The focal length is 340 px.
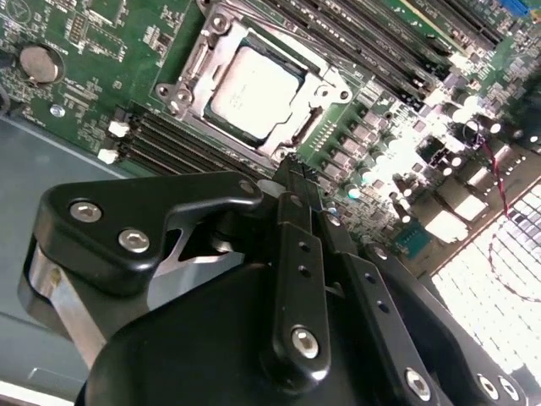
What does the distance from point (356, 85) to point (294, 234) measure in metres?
0.139

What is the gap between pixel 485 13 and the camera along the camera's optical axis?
18.1 cm

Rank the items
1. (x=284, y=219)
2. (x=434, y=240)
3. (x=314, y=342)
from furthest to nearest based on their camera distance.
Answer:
(x=434, y=240), (x=284, y=219), (x=314, y=342)

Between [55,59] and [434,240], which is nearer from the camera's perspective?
[55,59]

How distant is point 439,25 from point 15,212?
1.052 ft

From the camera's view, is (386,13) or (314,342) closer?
(314,342)

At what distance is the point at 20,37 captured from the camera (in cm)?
18.7

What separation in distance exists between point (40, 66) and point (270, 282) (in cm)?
19.6

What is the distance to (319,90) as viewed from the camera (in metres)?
0.196

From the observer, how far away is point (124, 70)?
0.644 ft

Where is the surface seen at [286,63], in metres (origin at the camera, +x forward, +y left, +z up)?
(0.190, -0.010, 0.079)

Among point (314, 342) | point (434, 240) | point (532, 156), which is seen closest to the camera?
point (314, 342)

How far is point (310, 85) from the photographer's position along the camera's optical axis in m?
0.194

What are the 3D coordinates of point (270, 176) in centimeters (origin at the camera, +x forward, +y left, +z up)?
(23.2, -0.1, 1.7)

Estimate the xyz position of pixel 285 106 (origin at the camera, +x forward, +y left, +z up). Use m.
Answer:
(0.199, -0.010, 0.056)

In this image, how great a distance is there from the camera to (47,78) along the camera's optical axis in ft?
0.632

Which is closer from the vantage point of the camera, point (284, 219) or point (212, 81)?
point (284, 219)

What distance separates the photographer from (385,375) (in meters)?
0.064

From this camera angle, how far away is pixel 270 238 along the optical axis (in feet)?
0.333

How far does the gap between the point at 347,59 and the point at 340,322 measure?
6.28 inches

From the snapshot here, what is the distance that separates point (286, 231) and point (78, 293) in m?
0.053

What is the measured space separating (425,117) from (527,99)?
0.232 feet

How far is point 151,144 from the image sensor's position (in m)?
0.217
